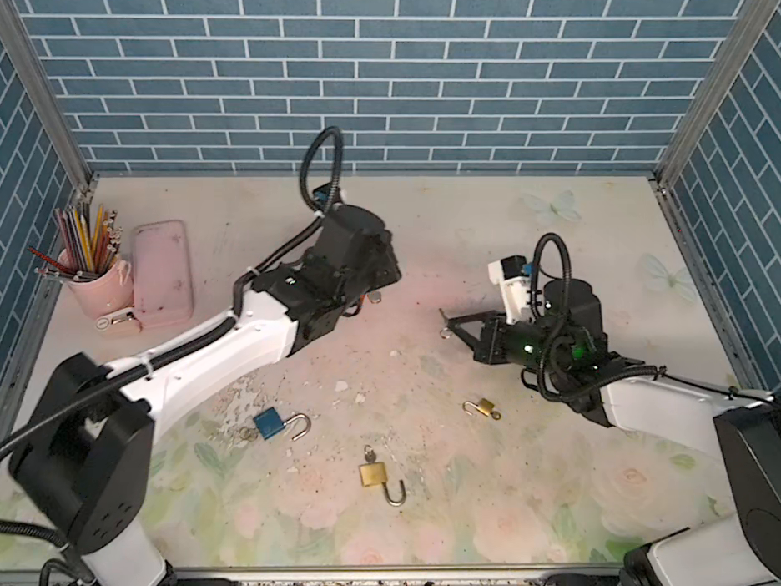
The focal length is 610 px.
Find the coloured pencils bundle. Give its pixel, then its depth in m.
(88, 244), 0.971 m
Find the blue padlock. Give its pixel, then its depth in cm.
(269, 423), 89.4 cm
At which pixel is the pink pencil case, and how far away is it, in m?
(159, 248), 1.100 m
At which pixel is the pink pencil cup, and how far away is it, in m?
(110, 292), 0.985 m
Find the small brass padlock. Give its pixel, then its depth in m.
(483, 406), 0.926 m
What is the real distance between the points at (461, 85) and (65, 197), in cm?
80.7
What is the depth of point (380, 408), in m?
0.93
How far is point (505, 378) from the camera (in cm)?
96.2
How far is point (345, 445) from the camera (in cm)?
89.0
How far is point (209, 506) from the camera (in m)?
0.84
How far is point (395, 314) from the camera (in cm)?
103.6
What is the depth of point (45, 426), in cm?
41.7
